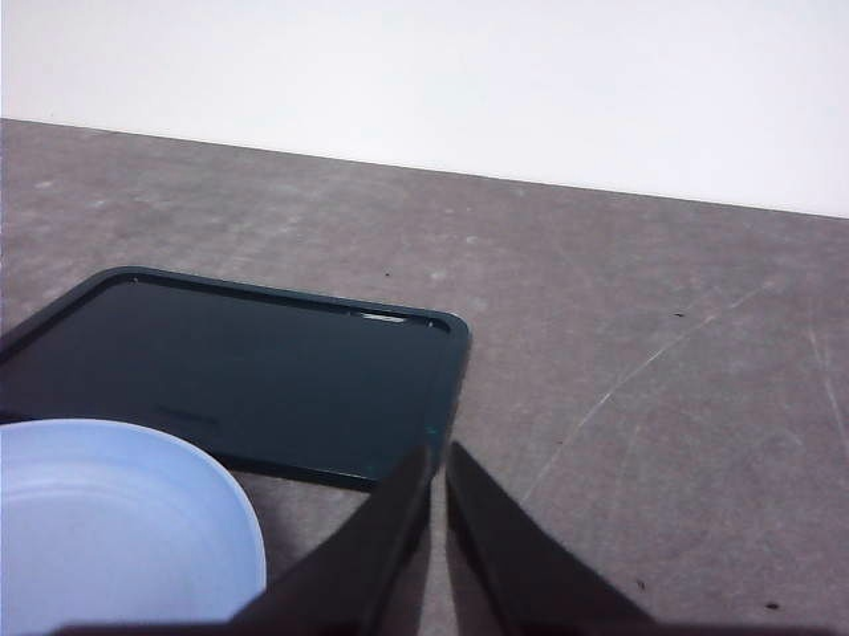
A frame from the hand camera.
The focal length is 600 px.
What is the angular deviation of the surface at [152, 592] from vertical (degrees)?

90

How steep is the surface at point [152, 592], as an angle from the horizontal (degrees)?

2

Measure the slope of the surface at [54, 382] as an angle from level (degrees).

3

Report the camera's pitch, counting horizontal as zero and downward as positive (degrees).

31

